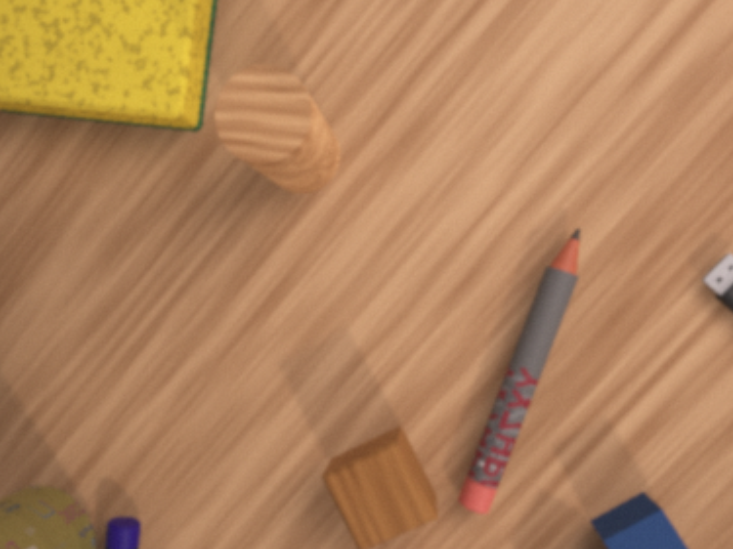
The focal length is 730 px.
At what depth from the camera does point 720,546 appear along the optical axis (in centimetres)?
29.8

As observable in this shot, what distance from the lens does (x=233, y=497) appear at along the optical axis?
1.033 ft

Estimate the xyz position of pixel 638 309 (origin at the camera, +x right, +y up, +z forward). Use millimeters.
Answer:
(108, -15, 303)

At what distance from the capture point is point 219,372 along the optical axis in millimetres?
317

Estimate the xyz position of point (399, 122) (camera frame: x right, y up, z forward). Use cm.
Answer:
(1.3, 6.3, 31.2)

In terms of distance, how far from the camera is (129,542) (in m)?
0.31

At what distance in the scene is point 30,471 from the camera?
32.3cm

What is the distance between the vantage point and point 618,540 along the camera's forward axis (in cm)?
27.7

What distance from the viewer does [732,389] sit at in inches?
11.77

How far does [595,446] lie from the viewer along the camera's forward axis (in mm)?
303

